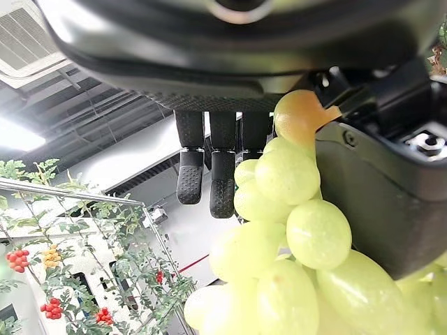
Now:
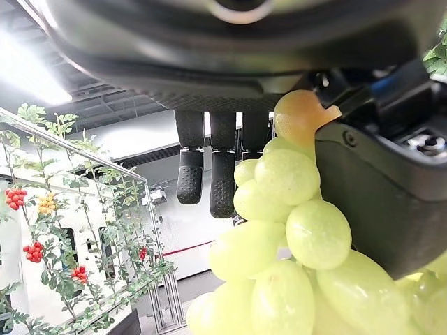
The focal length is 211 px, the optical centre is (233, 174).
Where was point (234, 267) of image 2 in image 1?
moved
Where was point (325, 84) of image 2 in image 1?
on the gripper
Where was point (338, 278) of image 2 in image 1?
moved
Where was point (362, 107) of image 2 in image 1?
on the gripper
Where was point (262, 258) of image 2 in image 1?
moved
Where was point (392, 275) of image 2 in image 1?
on the gripper
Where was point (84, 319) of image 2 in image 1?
out of view
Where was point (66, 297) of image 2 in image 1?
out of view
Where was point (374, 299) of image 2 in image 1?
moved
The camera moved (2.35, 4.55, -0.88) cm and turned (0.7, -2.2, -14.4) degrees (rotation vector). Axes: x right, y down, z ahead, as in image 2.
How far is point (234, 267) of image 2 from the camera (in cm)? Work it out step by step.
In image 1: it moved, so can't triangulate
Depth ≈ 7.8 cm
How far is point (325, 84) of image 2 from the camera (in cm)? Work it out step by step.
In image 1: it moves with the camera, so can't triangulate
Depth ≈ 5.8 cm
